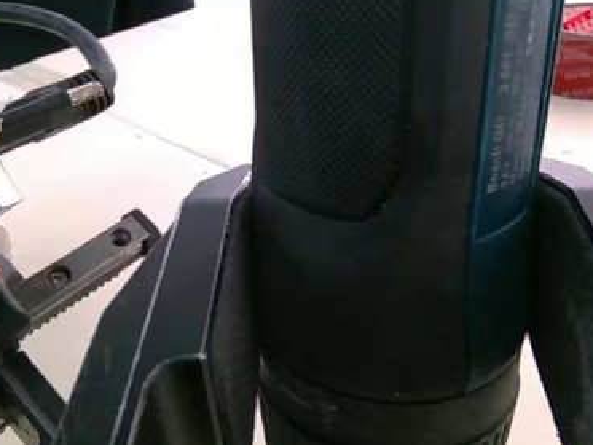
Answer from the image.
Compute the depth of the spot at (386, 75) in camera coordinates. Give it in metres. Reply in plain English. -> About 0.062 m.
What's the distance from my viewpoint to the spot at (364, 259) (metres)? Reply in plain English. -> Estimated at 0.071 m.
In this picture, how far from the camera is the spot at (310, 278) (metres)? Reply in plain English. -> Somewhere near 0.075 m.
